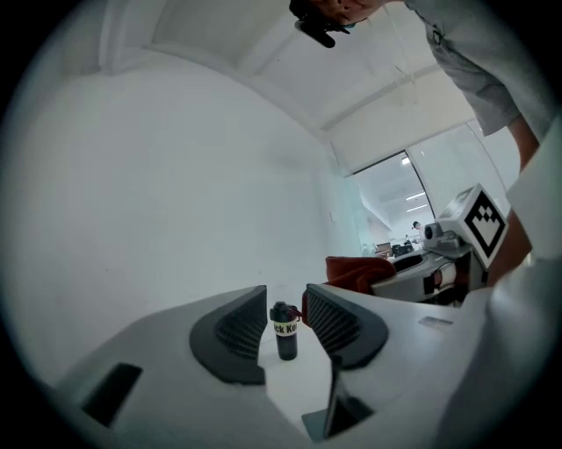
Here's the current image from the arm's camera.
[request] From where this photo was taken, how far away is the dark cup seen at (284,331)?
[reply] Approximately 37.0 cm.
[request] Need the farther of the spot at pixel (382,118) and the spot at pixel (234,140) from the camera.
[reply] The spot at pixel (382,118).
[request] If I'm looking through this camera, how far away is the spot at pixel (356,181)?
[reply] Approximately 227.7 cm.
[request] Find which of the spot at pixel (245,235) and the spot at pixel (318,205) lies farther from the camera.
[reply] The spot at pixel (318,205).
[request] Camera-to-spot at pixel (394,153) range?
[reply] Approximately 161.2 cm.
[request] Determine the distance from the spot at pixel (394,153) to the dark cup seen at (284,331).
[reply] Approximately 265.0 cm.
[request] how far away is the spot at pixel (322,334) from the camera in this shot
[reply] Approximately 8.7 cm.
